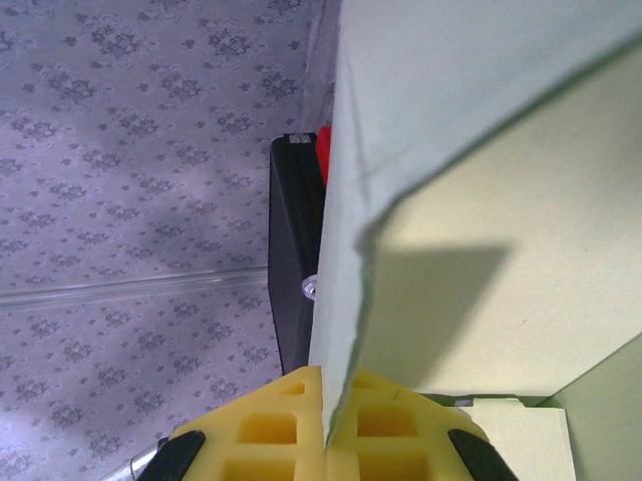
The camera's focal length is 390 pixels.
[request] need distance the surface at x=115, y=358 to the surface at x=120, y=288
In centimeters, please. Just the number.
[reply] 14.7
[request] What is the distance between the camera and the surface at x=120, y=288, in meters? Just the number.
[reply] 0.804
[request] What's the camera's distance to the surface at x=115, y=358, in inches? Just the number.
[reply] 28.7
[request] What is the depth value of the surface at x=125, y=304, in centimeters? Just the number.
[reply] 79.6
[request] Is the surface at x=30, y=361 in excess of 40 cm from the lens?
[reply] Yes.
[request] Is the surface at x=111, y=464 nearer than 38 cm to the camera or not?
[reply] No.
